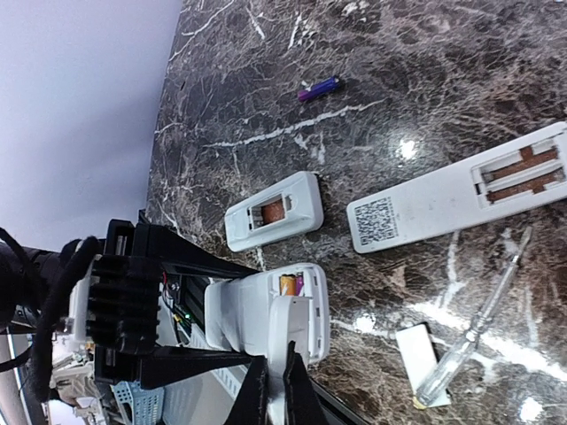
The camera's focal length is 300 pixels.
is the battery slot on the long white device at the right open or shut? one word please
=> open
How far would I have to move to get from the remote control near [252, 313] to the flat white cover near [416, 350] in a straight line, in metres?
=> 0.112
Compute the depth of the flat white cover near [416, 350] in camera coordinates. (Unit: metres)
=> 0.173
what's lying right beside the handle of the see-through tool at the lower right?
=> a small flat white rectangular piece is right beside the tool's handle.
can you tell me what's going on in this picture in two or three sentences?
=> a black gripper is reaching over a dark marble-patterned surface and is at a white device with batteries showing inside. two other white devices lie nearby with empty battery slots, along with a loose purple battery, a clear-handled screwdriver and a small flat white piece.
